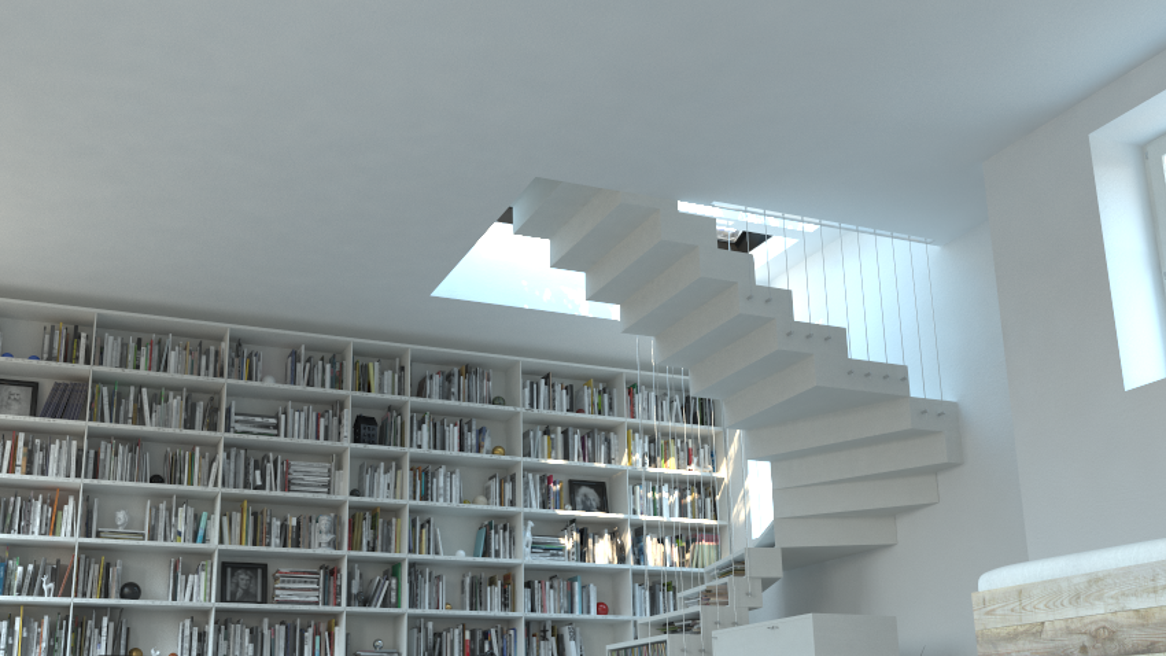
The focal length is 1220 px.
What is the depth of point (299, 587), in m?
8.06
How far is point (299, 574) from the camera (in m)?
8.08
